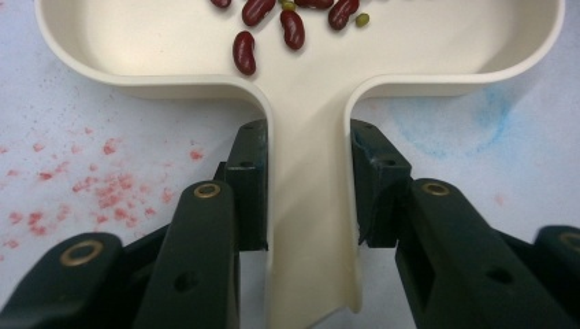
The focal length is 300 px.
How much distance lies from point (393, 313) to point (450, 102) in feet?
0.262

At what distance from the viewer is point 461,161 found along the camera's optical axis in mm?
109

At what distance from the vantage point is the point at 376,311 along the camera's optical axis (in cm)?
10.0

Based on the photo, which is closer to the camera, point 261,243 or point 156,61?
point 261,243

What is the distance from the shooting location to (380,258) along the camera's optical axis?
100 millimetres

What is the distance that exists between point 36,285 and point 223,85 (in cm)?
6.3

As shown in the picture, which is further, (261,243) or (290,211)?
(290,211)

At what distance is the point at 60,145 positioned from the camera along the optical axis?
0.359 ft

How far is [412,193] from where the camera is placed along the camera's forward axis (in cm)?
6.5

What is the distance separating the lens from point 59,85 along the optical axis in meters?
0.113

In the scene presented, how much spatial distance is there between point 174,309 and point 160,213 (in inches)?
2.93

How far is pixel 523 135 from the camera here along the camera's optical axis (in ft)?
0.365

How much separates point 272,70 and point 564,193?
0.115 meters

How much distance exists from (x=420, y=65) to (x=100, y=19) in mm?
116

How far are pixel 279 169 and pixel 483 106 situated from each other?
82 millimetres

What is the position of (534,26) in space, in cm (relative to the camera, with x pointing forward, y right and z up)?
(9.9, 8.2, 4.6)

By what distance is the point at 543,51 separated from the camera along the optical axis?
88mm

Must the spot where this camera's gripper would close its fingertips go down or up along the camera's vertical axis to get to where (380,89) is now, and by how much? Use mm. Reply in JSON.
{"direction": "up", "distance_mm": 19}

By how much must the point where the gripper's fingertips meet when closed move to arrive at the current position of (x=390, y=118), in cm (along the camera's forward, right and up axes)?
(0.3, 3.3, 1.3)

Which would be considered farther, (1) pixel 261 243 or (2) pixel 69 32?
(2) pixel 69 32

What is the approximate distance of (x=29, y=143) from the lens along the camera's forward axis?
4.31 inches

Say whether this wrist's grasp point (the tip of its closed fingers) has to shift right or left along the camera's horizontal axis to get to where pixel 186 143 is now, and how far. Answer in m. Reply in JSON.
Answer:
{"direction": "left", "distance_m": 0.043}

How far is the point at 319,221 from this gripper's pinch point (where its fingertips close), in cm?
2.6

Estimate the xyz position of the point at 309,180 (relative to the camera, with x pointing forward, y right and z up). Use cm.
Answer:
(10.0, 0.7, -0.5)

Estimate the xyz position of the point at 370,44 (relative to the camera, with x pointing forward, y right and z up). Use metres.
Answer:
(0.109, 0.029, 0.044)
